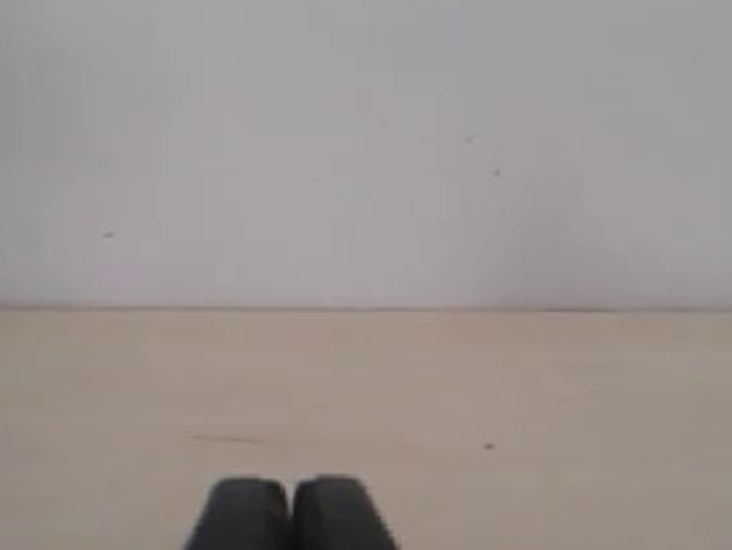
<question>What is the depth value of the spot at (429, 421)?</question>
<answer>61.4 centimetres</answer>
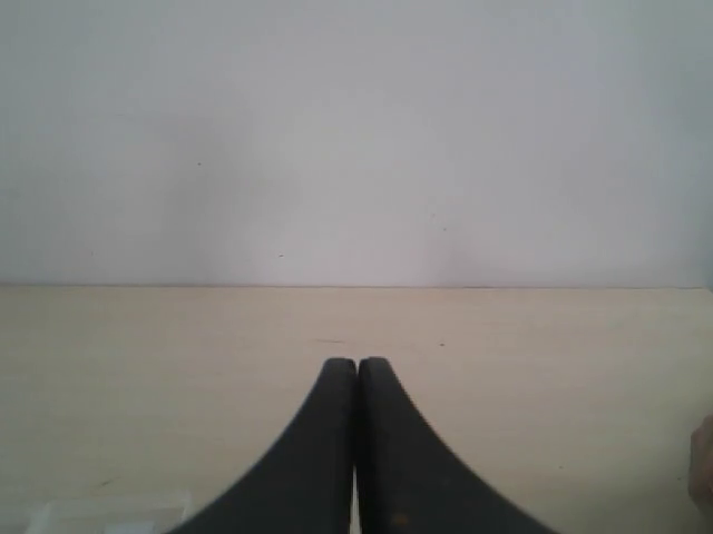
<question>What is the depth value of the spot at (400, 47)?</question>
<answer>60.6 centimetres</answer>
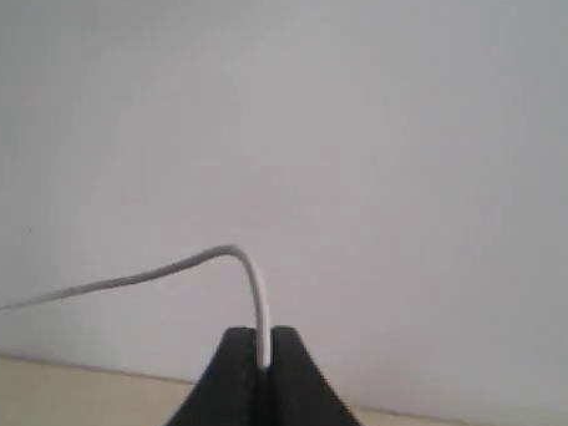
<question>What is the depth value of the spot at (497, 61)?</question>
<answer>38.5 centimetres</answer>
